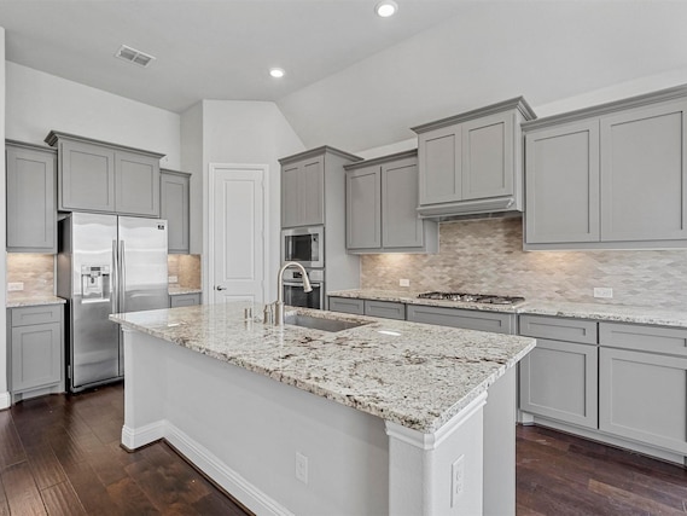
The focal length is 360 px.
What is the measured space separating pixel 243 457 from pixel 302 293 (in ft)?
7.80

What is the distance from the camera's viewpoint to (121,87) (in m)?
4.19

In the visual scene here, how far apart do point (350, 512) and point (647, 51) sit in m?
3.50

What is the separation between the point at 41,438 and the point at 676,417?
4187 millimetres

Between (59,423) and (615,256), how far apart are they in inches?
177

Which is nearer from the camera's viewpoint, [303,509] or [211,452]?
[303,509]

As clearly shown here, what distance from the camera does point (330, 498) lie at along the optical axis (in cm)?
142

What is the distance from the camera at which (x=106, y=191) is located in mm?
3813

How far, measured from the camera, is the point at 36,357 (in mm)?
3314

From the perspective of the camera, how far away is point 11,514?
181 cm

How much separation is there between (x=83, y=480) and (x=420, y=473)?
214 cm

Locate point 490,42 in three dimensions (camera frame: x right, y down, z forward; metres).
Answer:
(1.21, -1.77, 2.99)

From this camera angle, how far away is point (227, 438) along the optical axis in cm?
193

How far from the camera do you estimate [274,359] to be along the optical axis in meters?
1.38

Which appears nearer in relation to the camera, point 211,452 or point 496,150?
point 211,452

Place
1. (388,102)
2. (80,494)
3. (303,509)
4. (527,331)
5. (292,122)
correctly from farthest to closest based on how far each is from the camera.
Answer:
1. (292,122)
2. (388,102)
3. (527,331)
4. (80,494)
5. (303,509)

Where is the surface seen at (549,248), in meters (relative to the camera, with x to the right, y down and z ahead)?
(1.63, -0.08, 2.87)

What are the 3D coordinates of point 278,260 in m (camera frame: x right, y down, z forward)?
(-0.81, 0.03, 4.53)

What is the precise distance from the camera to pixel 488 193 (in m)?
2.99

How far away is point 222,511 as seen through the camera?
1.81 meters

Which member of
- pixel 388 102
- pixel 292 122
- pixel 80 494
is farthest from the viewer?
pixel 292 122

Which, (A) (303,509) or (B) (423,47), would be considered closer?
(A) (303,509)

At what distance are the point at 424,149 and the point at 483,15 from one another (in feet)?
3.57
